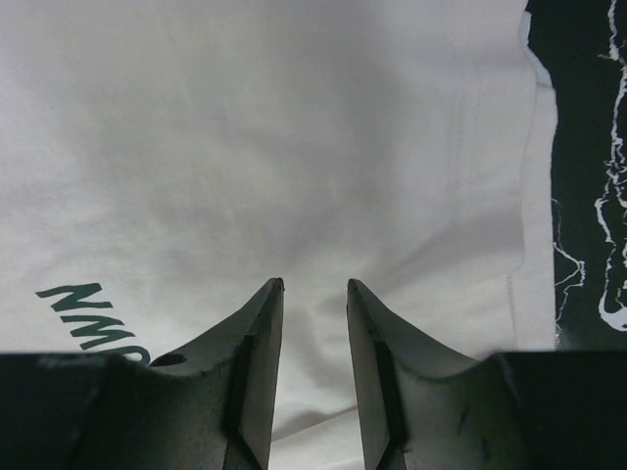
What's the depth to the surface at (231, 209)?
16.0 cm.

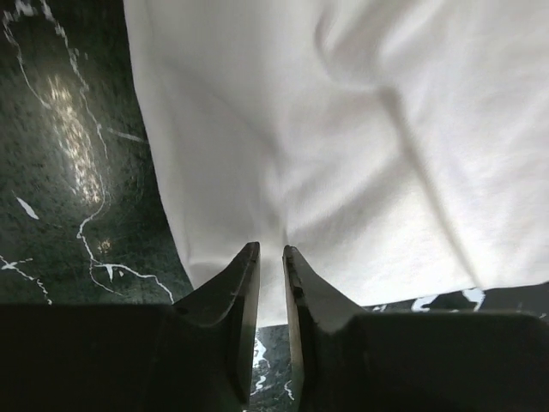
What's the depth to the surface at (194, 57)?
11.2 cm.

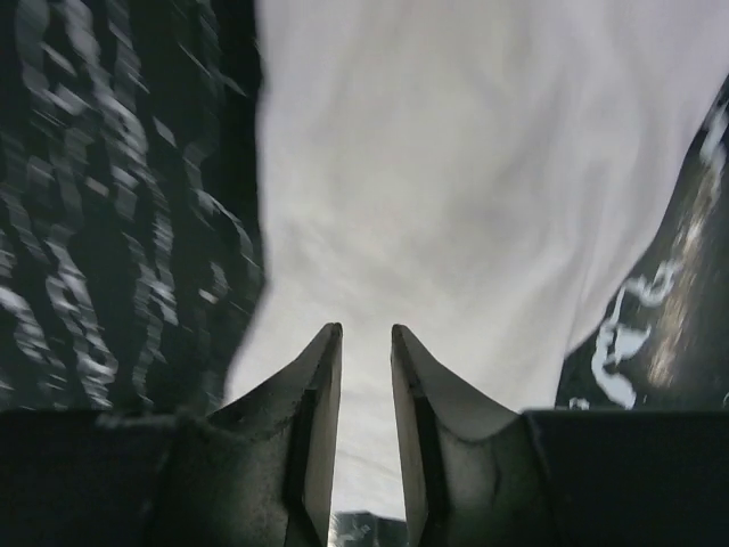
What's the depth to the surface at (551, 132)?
18.0 cm.

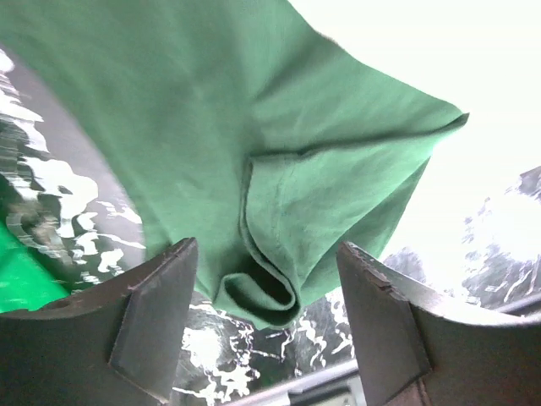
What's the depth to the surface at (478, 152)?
24.9 cm.

